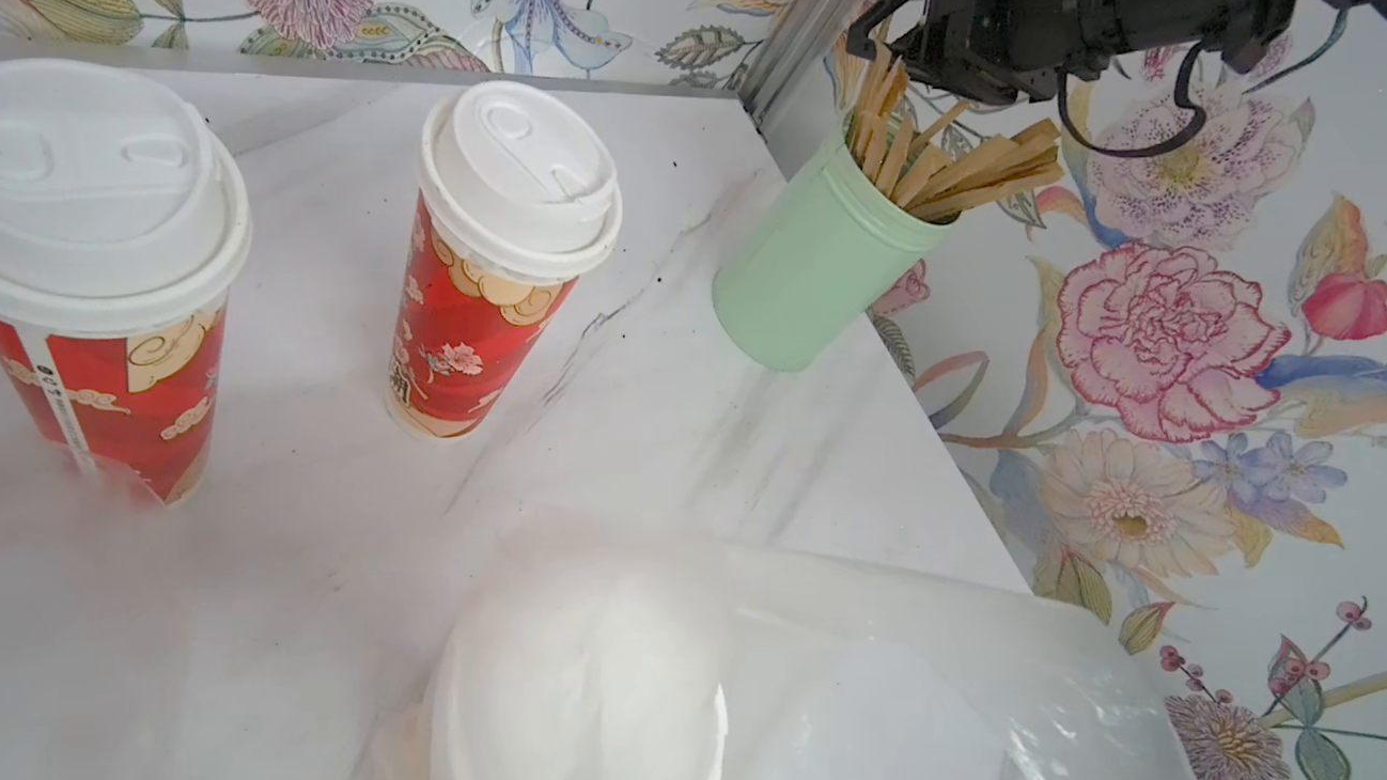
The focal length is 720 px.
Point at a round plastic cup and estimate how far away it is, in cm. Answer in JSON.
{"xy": [518, 203], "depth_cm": 27.3}
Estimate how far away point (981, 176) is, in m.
0.452
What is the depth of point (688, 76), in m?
0.724
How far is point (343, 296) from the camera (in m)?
0.436
